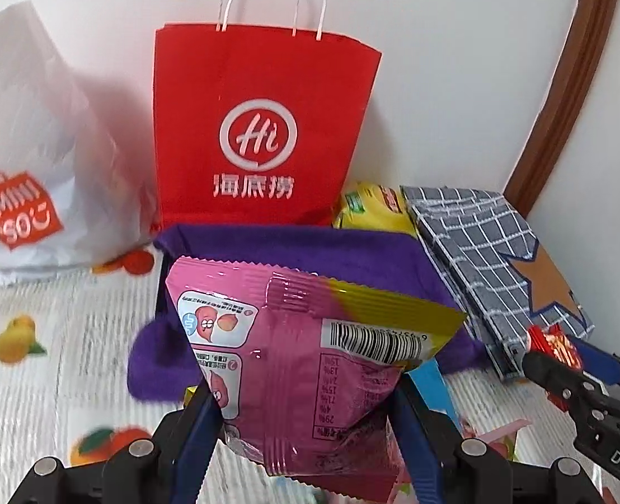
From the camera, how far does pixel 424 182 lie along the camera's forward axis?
61.0cm

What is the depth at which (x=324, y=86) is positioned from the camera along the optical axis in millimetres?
332

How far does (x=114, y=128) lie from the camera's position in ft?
1.274

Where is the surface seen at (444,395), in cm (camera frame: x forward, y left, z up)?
(25.8, -11.5, -11.9)

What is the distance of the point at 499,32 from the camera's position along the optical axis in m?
0.425

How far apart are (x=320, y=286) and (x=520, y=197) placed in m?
0.734

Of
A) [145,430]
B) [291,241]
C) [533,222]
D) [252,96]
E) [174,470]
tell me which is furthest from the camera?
[533,222]

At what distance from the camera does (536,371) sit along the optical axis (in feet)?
0.512

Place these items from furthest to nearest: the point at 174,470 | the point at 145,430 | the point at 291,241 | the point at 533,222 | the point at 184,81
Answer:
the point at 533,222 → the point at 291,241 → the point at 184,81 → the point at 145,430 → the point at 174,470

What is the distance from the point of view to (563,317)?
42.3 centimetres

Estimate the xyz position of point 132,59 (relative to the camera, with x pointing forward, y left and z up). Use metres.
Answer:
(0.339, 0.216, 0.248)

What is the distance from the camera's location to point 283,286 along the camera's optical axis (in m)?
0.094

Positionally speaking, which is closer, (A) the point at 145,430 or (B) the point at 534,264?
(A) the point at 145,430

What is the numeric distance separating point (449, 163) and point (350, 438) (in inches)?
23.70

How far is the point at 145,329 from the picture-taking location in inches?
10.76

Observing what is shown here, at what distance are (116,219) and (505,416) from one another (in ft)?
1.636

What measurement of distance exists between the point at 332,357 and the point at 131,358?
241 millimetres

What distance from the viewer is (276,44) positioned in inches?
11.45

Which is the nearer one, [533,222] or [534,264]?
[534,264]

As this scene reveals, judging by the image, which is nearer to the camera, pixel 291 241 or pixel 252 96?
pixel 252 96

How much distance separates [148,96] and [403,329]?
432mm

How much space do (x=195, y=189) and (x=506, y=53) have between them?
1.822ft

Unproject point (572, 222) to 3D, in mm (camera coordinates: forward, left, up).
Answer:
(547, -530, 79)
